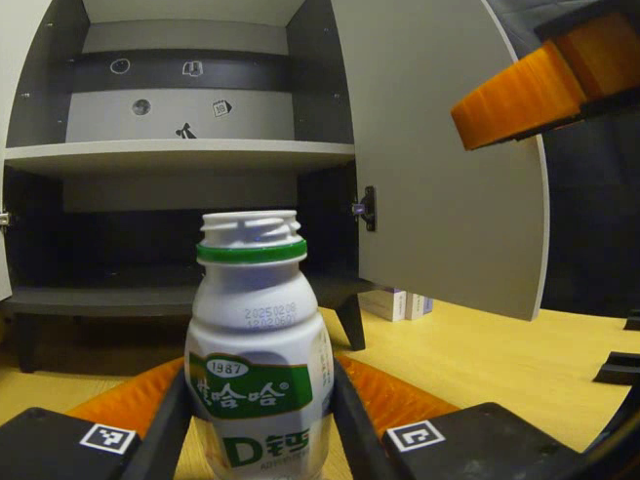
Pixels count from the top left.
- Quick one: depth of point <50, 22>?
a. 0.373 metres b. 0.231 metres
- b
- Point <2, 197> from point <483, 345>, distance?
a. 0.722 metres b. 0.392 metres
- a
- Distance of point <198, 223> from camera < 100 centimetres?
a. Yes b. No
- a
